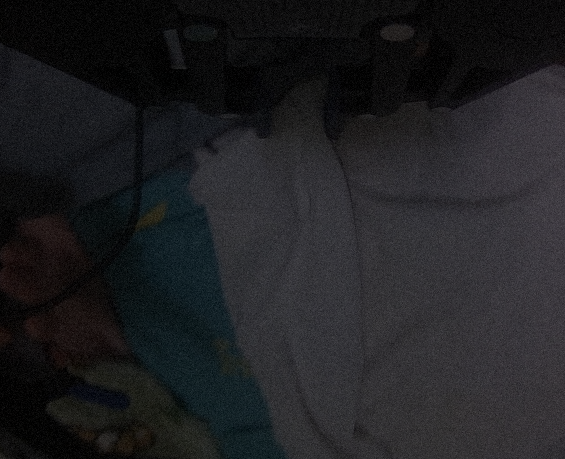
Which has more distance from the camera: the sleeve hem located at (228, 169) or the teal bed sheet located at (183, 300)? the teal bed sheet
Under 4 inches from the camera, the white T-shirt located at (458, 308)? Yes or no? no
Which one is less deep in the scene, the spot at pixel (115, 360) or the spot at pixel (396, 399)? the spot at pixel (396, 399)
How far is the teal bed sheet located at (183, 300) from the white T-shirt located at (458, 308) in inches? about 9.0 inches
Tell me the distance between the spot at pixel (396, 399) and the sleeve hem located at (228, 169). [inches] about 8.7 inches
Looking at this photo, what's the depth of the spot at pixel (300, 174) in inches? about 7.5 inches
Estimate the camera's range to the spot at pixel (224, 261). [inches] about 9.3 inches
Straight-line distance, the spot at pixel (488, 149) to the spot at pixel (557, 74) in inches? about 2.5 inches
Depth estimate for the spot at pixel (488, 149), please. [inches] about 6.4 inches
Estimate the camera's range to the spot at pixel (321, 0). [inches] about 1.9 inches
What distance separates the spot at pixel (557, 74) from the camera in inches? about 4.8 inches
